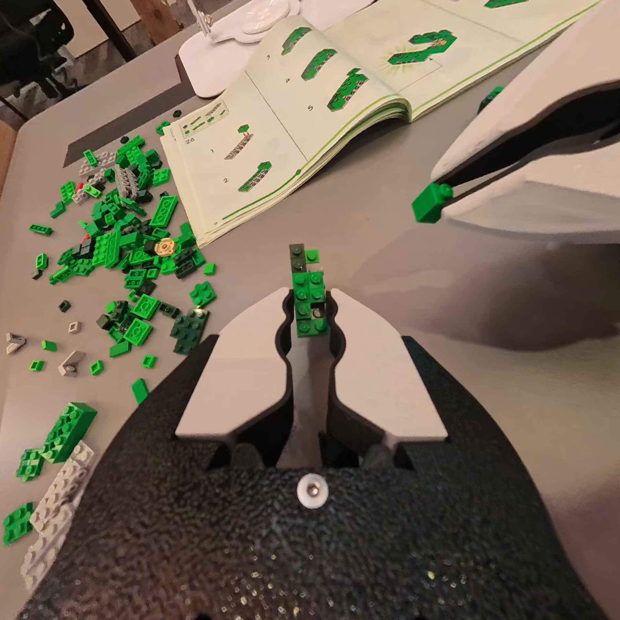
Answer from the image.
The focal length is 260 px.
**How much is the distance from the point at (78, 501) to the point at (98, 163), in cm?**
Just about 32.4 cm.

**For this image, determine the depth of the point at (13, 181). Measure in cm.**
Roughly 33.8 cm.

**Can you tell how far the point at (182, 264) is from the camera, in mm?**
203 mm or so.

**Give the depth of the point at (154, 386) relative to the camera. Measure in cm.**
I'd say 17.2 cm.

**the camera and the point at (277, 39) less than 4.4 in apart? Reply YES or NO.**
NO

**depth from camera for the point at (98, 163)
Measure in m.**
I'd say 0.290 m.

